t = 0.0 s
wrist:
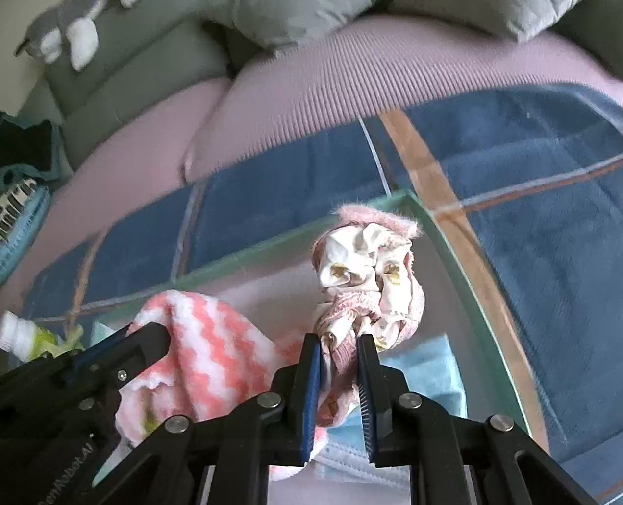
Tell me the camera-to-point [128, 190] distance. Somewhere near 17.6 inches.
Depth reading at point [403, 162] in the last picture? Roughly 8.9 inches.
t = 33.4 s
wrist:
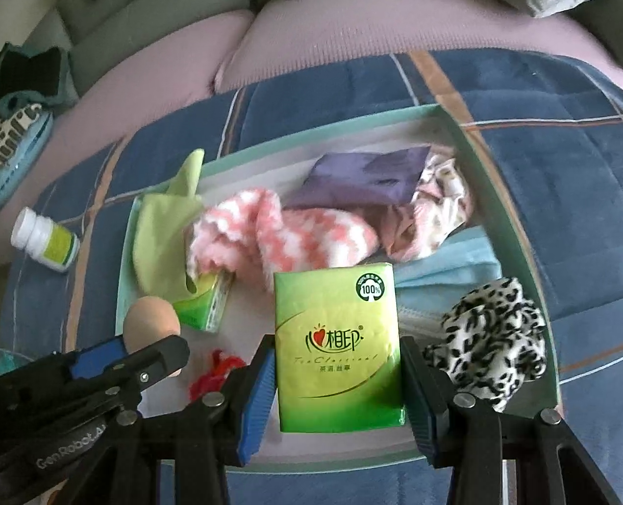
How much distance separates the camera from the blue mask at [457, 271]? Depth: 6.1 inches.
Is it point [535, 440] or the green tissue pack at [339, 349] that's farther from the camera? The green tissue pack at [339, 349] is the more distant one.
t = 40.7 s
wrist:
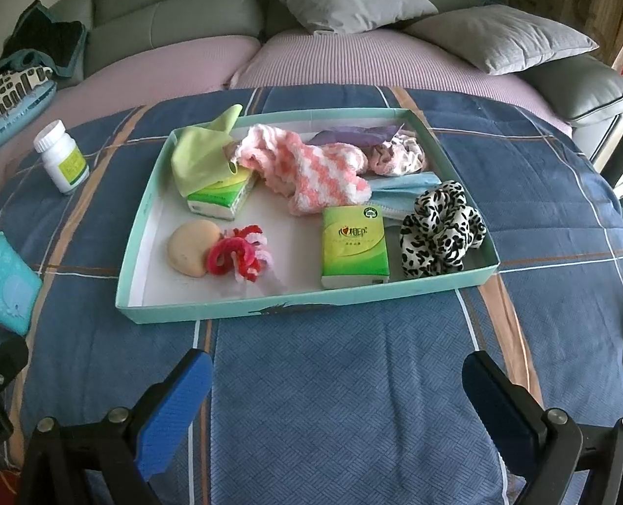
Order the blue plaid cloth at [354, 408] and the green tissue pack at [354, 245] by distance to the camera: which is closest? It looks like the blue plaid cloth is nearer.
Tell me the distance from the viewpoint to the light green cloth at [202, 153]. Roughly 11.2 inches from the viewpoint.
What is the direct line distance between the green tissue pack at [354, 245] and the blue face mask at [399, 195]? 3.1 inches or so.
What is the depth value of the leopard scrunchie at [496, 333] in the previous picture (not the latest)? Around 4.5 inches.
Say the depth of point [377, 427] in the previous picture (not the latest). I'd estimate 3.7 inches.
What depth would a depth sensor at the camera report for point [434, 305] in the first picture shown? 6.0 inches or so.
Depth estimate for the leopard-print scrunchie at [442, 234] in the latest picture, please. 7.4 inches or so.
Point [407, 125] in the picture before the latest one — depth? Its depth is about 8.5 inches.
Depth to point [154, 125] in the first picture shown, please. Around 23.3 inches.
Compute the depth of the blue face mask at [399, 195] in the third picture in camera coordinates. It's about 9.9 inches away.
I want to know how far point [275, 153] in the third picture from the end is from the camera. It's 11.8 inches away.
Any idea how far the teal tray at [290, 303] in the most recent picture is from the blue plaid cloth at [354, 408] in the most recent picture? I get 3.1 inches.
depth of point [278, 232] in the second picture That's 6.5 inches.
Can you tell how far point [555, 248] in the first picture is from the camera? 5.4 inches from the camera.
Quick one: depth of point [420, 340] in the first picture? I'd say 5.7 inches.
